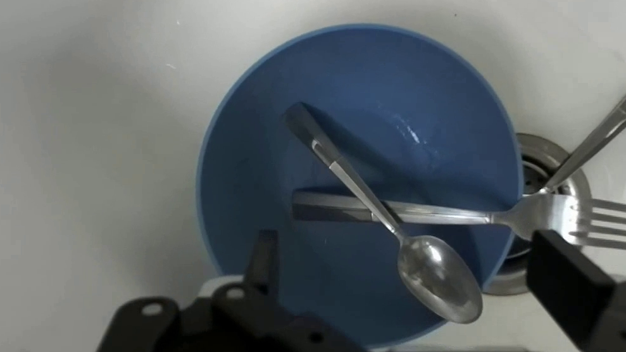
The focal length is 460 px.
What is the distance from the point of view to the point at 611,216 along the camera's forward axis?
0.31 meters

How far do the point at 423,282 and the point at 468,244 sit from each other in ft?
0.12

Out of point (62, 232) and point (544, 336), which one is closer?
point (62, 232)

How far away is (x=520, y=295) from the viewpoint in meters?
0.32

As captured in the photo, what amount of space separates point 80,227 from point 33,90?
79mm

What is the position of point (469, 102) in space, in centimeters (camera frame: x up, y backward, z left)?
(3.8, -24.4, -8.2)

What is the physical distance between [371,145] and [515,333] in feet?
0.55

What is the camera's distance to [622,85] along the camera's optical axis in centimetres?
29.3

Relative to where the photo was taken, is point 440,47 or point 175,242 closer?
point 440,47

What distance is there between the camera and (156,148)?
0.959 feet

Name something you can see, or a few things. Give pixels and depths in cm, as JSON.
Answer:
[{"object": "fork", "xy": [400, 209], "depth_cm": 28.4}, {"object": "drain", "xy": [543, 149], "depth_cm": 30.4}, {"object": "blue bowl", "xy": [364, 81], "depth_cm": 28.2}, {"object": "spoon", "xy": [439, 277], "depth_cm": 24.1}]

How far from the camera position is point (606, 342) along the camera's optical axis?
8.8 cm

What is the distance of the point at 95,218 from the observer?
267mm

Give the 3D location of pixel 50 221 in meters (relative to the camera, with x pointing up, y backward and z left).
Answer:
(-0.025, -0.255, 0.144)

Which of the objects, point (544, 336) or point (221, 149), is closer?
point (221, 149)

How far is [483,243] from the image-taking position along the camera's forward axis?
9.95 inches

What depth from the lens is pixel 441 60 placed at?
23.6 centimetres

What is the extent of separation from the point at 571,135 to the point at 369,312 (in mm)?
174
